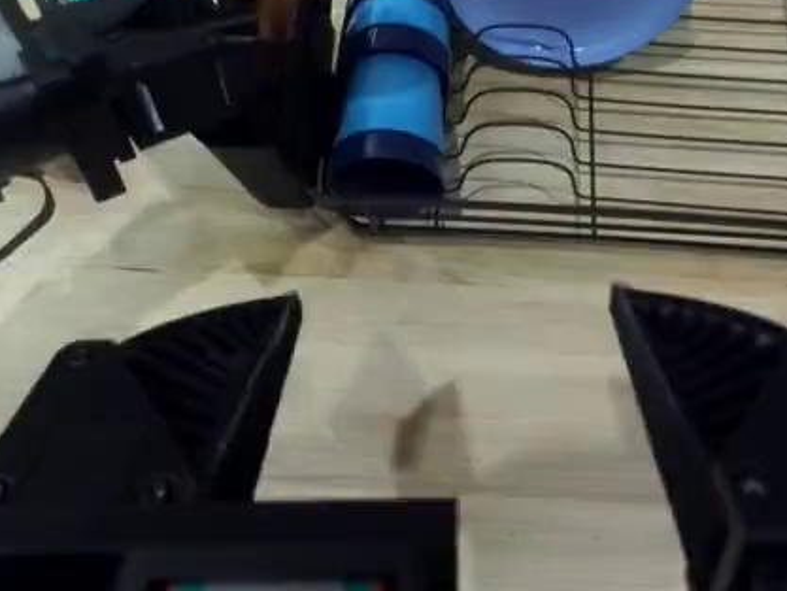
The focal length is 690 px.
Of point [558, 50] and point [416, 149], point [558, 50] is lower.
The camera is 461 millimeters above the table.
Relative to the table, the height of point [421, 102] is 87 millimeters.
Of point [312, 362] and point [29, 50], point [312, 362] is lower.
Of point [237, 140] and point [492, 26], point [492, 26] is lower.
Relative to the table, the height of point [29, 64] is 211 millimeters.
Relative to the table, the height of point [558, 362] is 0 millimeters.
